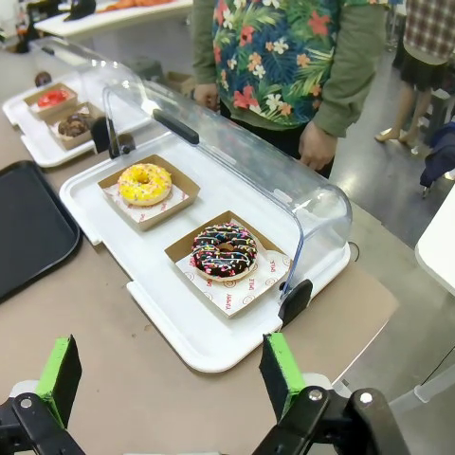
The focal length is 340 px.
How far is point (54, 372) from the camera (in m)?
0.102
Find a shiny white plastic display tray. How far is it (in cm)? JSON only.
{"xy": [211, 341], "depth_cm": 42.1}
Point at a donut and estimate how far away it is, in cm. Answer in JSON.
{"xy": [224, 246], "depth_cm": 48.1}
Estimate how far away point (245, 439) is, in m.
0.343
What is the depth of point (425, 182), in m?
1.536
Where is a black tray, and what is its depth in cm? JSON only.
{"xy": [7, 231], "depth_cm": 56.9}
